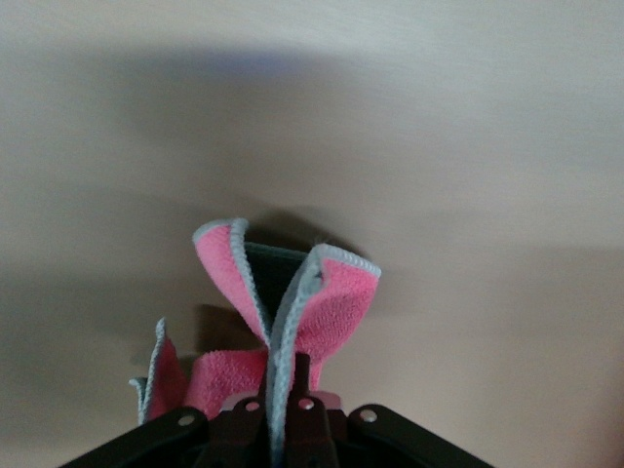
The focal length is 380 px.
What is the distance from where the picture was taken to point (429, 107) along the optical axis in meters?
0.155

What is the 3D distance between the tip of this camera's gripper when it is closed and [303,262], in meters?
0.049

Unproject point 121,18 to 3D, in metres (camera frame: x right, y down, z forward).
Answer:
(-0.071, -0.080, 0.137)

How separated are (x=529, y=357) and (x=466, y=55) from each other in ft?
0.543

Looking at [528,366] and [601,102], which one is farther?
[528,366]

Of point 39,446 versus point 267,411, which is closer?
point 267,411

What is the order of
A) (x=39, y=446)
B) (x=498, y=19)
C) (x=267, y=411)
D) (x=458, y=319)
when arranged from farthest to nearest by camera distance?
(x=39, y=446) > (x=458, y=319) > (x=498, y=19) > (x=267, y=411)

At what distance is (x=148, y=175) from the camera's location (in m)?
0.161

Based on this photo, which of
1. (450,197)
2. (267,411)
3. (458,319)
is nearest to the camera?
(267,411)

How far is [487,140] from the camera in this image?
0.162 m

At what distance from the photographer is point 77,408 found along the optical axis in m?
0.210

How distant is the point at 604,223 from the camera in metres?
0.180

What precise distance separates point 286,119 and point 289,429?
0.372 feet

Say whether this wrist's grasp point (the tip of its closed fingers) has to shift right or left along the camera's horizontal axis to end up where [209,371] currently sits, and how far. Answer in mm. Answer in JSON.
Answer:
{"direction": "left", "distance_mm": 37}

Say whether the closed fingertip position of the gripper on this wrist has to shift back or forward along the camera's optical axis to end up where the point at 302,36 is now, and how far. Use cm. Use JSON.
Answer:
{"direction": "back", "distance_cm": 2.1}

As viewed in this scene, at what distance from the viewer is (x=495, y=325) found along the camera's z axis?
201 millimetres

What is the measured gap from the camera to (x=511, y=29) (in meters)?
0.145

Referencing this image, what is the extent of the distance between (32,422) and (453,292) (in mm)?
245

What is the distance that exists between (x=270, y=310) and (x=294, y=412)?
0.075m

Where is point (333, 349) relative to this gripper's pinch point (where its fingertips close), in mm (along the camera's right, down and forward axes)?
(20, -7, 9)

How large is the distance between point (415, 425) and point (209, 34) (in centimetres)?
15.0

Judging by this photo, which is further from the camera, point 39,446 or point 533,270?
point 39,446

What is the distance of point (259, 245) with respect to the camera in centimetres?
17.4

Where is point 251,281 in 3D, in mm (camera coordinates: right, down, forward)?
(-26, 19, 153)

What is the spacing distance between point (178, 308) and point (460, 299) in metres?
0.143

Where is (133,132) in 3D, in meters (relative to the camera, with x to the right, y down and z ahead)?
(-0.074, -0.042, 0.153)

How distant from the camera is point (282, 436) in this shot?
4.19 inches
